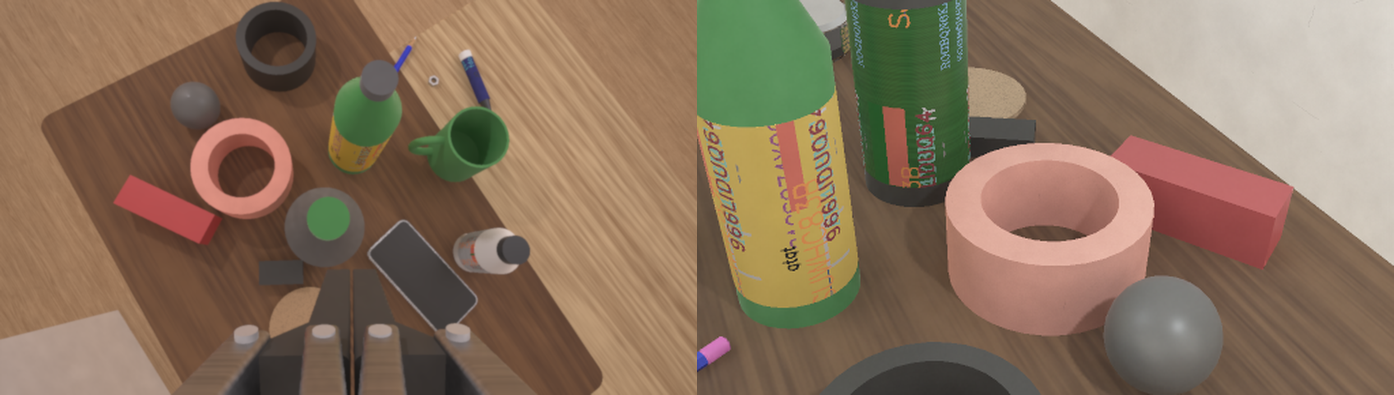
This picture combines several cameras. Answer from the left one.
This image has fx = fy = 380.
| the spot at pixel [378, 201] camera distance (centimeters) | 50 |
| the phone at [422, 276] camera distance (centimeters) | 48 |
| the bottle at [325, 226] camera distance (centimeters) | 26 |
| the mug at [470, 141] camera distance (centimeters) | 52 |
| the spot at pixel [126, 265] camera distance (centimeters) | 46 |
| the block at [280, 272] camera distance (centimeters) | 46 |
